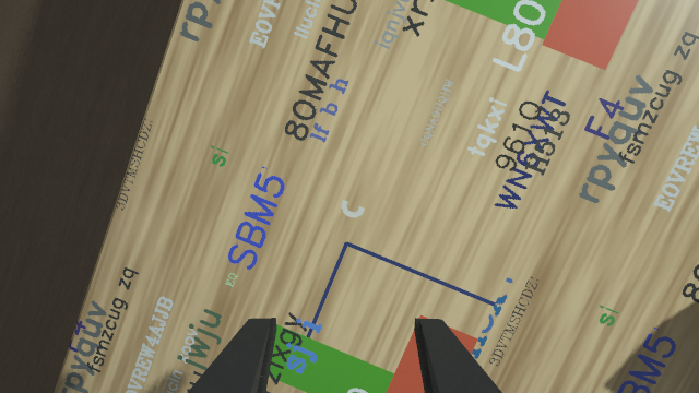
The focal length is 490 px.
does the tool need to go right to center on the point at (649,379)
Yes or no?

Yes

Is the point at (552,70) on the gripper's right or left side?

right

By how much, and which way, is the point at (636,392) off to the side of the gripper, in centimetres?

14.0 right

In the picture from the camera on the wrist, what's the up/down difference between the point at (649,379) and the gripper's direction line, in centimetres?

9.5 down

